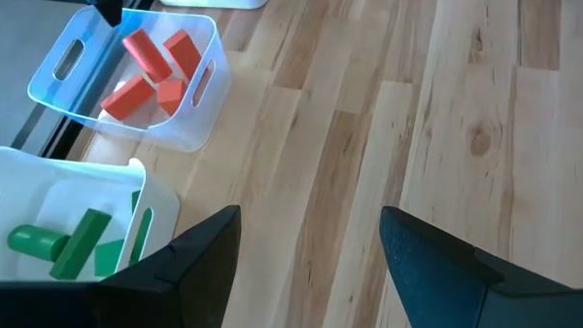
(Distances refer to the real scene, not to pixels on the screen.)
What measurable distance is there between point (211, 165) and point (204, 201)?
0.043 m

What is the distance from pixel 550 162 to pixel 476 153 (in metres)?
0.064

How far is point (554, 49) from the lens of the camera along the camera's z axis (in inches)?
13.51

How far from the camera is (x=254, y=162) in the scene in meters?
0.354

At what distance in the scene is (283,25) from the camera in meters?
0.424

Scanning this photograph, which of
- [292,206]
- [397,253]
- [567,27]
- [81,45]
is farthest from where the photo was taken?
[81,45]

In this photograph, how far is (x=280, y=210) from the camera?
32.7 cm

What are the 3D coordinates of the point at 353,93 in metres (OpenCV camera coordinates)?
(0.071, -0.081, 0.365)

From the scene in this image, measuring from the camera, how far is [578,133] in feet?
1.002

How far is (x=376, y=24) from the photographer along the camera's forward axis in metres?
0.398

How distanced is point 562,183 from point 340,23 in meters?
0.298

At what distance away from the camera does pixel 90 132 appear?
0.409 m

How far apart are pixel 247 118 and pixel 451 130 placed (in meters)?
0.226

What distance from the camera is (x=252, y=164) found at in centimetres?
35.3

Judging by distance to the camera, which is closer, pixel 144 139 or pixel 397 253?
pixel 397 253

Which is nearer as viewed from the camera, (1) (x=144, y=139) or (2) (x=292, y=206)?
(2) (x=292, y=206)

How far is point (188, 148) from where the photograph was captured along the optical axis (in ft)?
1.198

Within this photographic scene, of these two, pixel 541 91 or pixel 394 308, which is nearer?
pixel 394 308

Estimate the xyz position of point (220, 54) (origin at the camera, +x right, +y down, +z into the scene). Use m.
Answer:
(-0.080, -0.123, 0.351)

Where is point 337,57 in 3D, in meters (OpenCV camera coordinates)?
(0.057, -0.130, 0.388)

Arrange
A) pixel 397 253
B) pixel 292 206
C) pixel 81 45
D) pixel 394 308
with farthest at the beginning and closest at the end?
pixel 81 45, pixel 292 206, pixel 394 308, pixel 397 253

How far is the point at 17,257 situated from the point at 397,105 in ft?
1.512

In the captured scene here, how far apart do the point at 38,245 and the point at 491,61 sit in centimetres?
53.0
